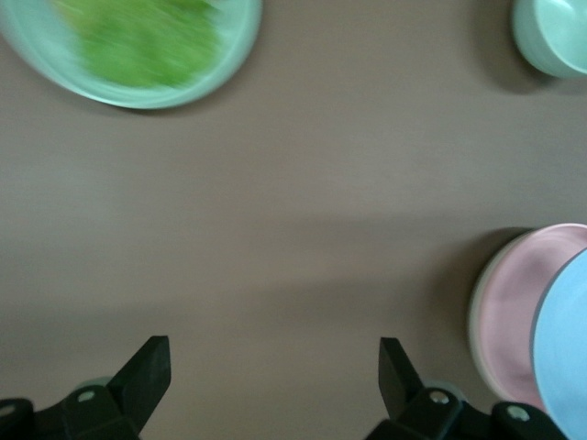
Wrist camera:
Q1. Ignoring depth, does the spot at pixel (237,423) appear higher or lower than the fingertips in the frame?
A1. lower

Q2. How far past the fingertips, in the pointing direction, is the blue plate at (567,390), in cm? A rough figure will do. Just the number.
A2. 6

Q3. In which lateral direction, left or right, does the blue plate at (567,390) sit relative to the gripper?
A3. right

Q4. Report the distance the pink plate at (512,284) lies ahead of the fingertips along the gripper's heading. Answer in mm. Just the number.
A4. 195

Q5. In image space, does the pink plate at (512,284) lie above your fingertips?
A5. yes

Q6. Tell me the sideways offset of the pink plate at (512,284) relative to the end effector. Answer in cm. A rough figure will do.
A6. 23 to the right

